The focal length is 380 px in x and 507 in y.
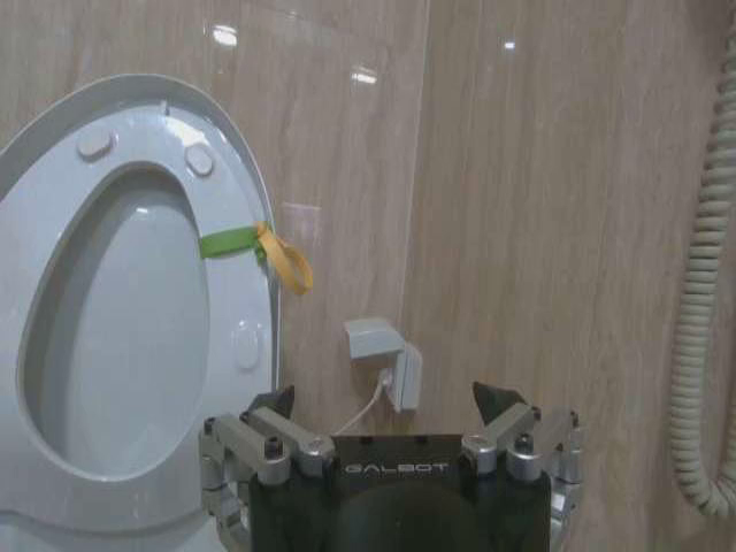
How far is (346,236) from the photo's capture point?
872mm

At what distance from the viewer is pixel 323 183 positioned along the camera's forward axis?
849 millimetres

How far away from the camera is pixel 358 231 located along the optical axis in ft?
2.878

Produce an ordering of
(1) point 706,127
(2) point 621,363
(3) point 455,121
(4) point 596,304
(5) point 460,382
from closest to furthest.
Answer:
(1) point 706,127
(2) point 621,363
(4) point 596,304
(5) point 460,382
(3) point 455,121

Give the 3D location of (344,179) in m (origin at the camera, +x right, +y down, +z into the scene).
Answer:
(-0.063, -0.178, 0.859)

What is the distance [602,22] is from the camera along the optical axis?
37.6 cm

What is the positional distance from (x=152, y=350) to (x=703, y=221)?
59.9 cm

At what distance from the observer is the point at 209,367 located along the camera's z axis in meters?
0.462

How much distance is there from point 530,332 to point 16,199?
64.6 cm

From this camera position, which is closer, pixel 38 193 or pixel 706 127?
pixel 706 127

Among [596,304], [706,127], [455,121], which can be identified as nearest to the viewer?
[706,127]

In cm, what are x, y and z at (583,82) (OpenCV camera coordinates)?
(22.9, -16.2, 39.4)

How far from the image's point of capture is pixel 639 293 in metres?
0.317

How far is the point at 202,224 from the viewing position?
19.39 inches

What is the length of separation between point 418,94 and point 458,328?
464 mm

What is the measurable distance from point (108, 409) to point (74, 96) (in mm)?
324

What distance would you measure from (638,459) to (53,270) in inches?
25.69

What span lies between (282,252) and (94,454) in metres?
0.313

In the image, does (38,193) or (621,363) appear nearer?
(621,363)

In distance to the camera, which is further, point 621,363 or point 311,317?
point 311,317

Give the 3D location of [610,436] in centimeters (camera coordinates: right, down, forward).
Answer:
(22.0, 10.7, 33.6)

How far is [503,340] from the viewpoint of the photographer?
50.5 cm

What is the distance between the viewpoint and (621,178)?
34.1 cm
